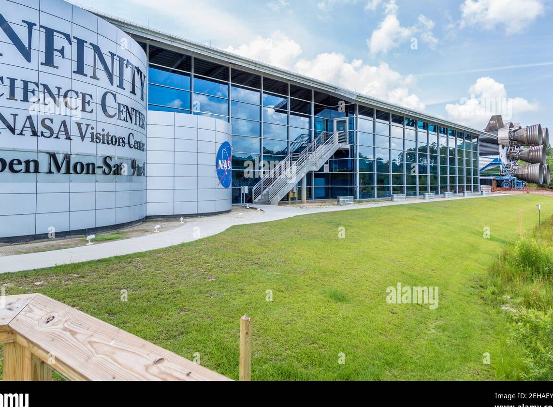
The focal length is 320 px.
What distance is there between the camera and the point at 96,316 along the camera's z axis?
5.53m

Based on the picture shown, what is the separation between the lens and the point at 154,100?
21.5 meters

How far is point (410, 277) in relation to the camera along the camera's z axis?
31.6ft

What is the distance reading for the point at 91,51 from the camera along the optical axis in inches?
526

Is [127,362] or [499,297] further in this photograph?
[499,297]

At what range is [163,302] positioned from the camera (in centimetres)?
630

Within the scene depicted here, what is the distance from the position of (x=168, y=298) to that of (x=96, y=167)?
9.69 meters

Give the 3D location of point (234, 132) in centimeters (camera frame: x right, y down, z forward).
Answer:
(-346, -588, 2646)

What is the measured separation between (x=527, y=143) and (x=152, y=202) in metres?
79.9

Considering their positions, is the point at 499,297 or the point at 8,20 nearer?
the point at 499,297

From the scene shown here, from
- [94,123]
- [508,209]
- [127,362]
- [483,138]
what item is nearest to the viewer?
[127,362]

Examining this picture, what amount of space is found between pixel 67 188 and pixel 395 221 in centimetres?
1640

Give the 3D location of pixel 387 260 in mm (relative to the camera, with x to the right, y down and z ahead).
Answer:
(3671, 1861, 10910)

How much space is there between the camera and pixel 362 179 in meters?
35.3

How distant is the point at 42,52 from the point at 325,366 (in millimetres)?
14174

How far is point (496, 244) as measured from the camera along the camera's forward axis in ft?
54.1

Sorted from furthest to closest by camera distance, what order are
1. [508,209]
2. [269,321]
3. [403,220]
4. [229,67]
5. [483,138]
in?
[483,138], [508,209], [229,67], [403,220], [269,321]

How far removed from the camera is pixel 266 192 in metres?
27.2

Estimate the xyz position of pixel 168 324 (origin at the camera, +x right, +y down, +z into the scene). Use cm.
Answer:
(-181, 201, 548)

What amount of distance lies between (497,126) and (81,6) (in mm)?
83445

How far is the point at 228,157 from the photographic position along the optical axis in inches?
859

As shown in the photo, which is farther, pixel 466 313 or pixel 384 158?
pixel 384 158

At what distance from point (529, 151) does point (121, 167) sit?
81451 millimetres
